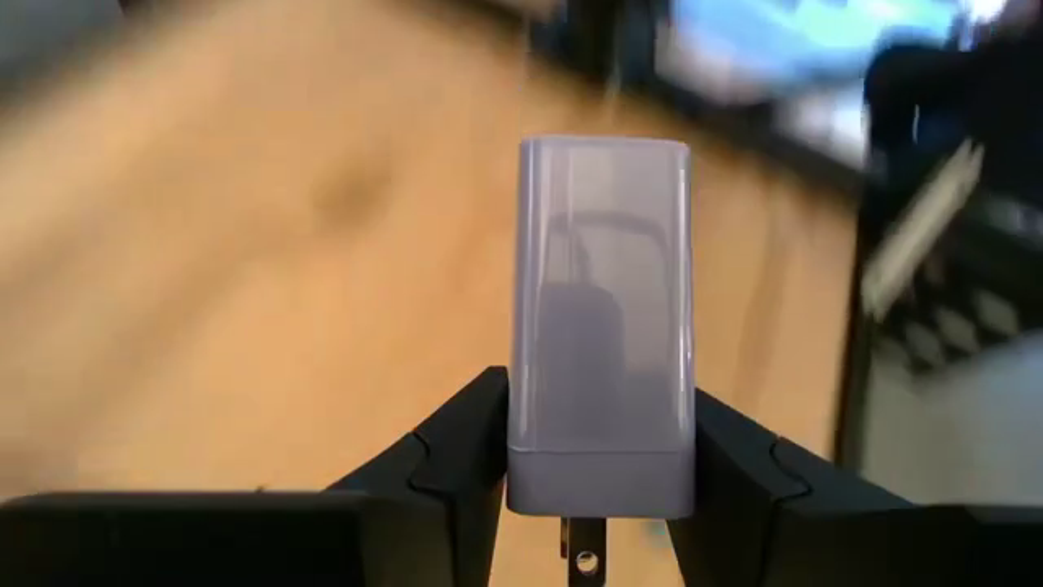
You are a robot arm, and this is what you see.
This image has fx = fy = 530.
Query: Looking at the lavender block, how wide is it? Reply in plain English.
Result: The breadth of the lavender block is about 1.1 in.
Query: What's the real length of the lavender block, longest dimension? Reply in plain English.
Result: The maximum extent of the lavender block is roughly 2.2 in.
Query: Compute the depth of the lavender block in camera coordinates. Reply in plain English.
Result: The depth of the lavender block is 3.1 in.
